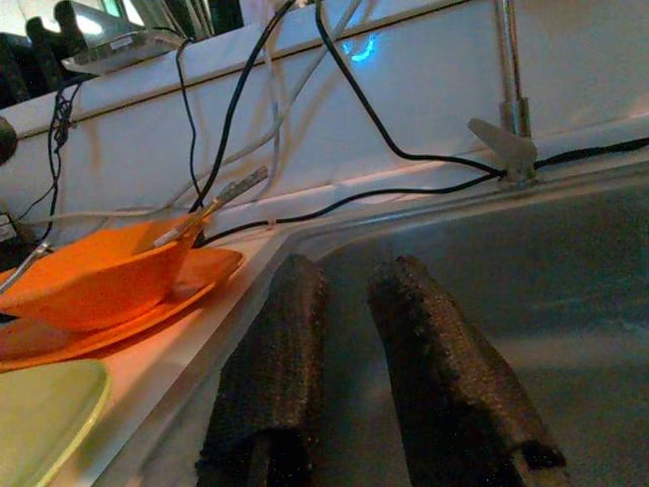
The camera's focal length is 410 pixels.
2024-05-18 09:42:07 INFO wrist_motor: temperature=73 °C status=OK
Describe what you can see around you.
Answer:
Your two dark, textured gripper fingers reach over a metal sink. On the counter to the left are orange dishes with utensils and a pale green dish, while black and white cables hang and run along the white wall behind. A metal pipe with a lever-like handle stands at the back of the sink.
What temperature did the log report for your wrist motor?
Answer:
73 °C
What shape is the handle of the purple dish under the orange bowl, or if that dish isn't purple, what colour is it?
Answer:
Orange
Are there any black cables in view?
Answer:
Yes, there are several.
Pick the farther one: the surface at (150, 121) or the surface at (106, 376). Tell me briefly.
Answer:
The surface at (150, 121) is more distant.
Give me the range from the camera to the orange plate at (122, 310). Measure in mm. Tell me briefly.
Answer:
I'd estimate 316 mm.
